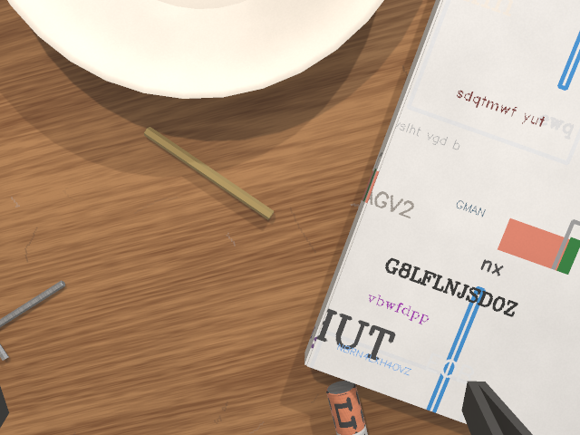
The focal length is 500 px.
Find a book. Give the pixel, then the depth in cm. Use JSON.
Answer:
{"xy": [517, 222], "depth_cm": 21.7}

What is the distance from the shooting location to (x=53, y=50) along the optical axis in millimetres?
234

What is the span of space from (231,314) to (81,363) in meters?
0.08

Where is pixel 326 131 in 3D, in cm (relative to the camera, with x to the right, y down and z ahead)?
(1.7, -4.0, 23.3)

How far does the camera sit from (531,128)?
0.699 ft

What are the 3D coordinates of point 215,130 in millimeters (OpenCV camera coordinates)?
(-35, -40, 234)

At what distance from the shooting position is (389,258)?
220 millimetres

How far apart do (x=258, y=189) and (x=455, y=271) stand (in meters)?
0.10

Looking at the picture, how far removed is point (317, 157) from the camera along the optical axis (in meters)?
0.23

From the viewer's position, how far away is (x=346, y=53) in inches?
9.01

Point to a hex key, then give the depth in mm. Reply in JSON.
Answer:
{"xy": [16, 314], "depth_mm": 244}

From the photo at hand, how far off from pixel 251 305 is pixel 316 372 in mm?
45

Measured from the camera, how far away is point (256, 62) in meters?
0.21

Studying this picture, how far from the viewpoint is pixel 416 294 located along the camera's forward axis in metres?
0.22

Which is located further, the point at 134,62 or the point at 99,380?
the point at 99,380

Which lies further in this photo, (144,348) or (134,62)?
(144,348)

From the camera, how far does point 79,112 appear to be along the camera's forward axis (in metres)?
0.24

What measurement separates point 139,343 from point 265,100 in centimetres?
13.2
